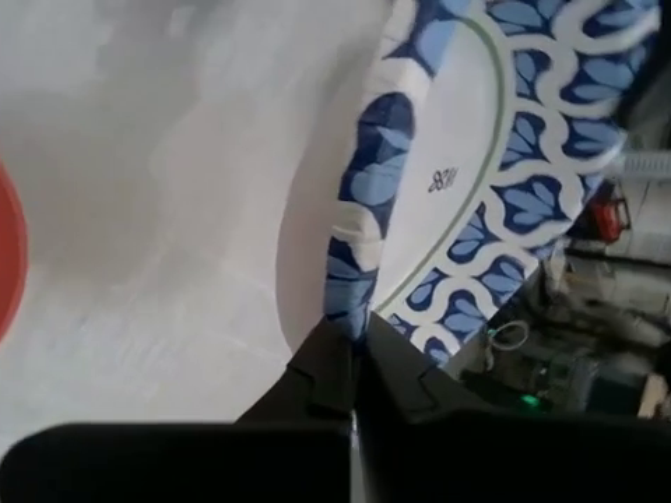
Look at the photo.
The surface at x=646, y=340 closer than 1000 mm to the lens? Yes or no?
No
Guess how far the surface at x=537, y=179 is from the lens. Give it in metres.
Around 0.180 m
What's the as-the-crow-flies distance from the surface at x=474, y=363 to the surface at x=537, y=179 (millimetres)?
Around 2702 mm
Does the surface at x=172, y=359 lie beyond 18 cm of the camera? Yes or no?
Yes
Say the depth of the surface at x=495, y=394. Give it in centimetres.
Around 252.4 cm
